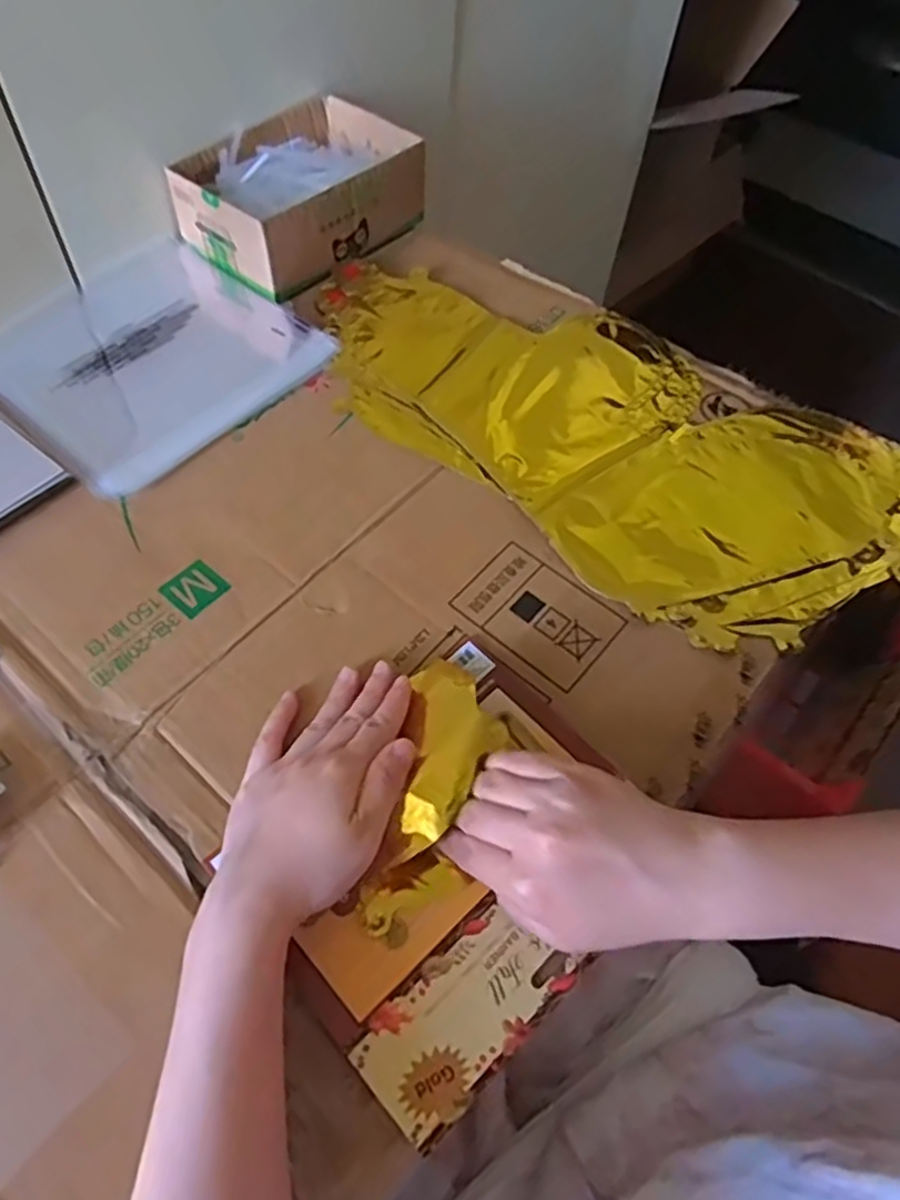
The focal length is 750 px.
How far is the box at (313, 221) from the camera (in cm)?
65.7
